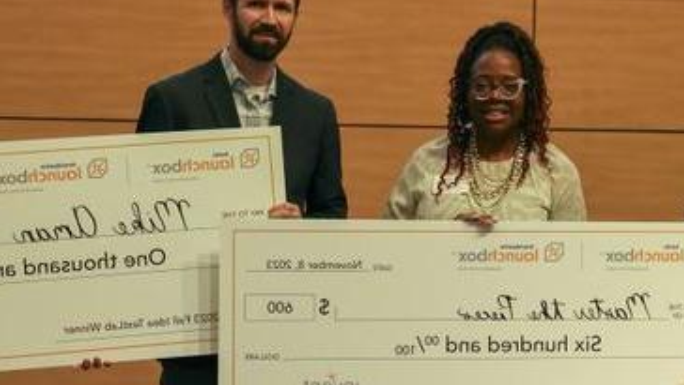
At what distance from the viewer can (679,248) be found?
122 inches

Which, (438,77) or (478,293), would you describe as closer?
(478,293)

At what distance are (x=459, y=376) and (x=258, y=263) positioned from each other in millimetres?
462

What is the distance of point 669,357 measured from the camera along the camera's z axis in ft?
10.2

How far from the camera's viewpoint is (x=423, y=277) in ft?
10.2

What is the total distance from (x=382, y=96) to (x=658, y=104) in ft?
2.84

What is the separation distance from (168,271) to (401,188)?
517mm

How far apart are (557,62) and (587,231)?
1.69 m

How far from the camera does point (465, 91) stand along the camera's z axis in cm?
325

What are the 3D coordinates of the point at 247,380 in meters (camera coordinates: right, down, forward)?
(-0.19, 0.37, 3.10)

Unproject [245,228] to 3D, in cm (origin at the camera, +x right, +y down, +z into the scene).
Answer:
(-19, 7, 310)

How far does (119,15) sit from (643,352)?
2.10 m

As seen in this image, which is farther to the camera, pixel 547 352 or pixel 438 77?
pixel 438 77

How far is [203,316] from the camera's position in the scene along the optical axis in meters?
3.25

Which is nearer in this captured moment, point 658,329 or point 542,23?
point 658,329

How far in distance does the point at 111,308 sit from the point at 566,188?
977 millimetres

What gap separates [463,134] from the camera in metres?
3.25

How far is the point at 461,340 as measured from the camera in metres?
3.11

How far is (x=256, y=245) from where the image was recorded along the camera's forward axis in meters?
3.10

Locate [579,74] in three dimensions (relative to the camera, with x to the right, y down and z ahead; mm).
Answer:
(727, -364, 4712)

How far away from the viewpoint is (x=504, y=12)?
4688mm
